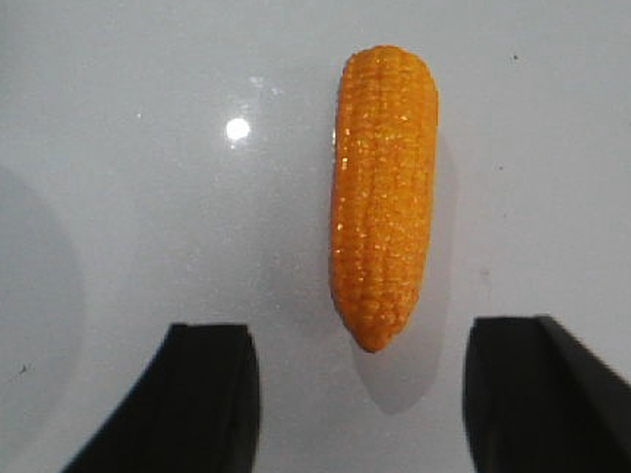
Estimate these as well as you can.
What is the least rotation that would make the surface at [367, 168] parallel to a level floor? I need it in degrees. 5°
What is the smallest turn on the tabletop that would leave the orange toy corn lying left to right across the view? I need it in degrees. 85°
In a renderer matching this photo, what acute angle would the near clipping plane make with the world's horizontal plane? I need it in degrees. 23°
